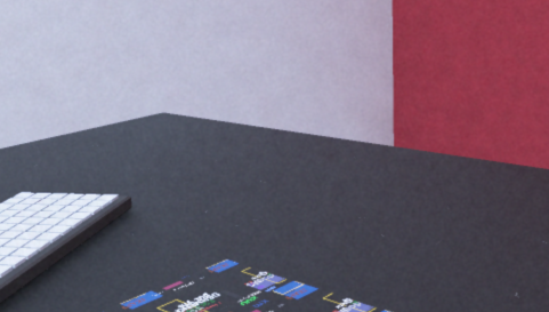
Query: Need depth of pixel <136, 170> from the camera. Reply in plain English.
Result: The camera is 37.3 in from pixel <136, 170>.
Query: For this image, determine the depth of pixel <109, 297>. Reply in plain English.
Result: The camera is 22.9 in from pixel <109, 297>.
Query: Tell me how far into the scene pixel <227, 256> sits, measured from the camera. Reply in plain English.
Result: About 25.7 in from the camera.
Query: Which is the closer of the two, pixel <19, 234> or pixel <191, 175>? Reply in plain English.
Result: I'd say pixel <19, 234>.
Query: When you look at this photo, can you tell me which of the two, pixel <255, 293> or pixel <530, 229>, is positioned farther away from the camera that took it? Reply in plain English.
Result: Pixel <530, 229> is farther.
